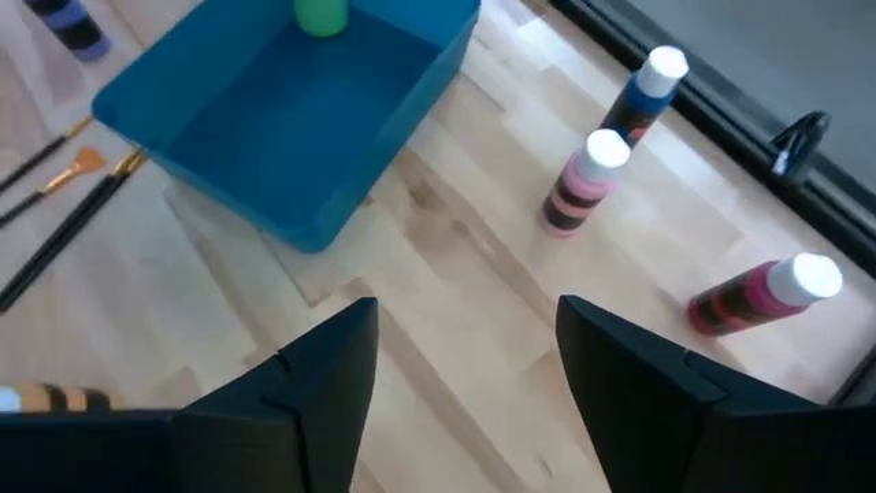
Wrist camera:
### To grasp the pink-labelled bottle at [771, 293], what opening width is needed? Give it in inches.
1.3 inches.

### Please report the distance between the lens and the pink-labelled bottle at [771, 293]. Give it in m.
0.259 metres.

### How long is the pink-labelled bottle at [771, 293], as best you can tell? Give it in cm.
9.9 centimetres.

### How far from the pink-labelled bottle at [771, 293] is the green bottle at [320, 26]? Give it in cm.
40.8 centimetres.

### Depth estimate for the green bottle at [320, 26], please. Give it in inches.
16.1 inches.

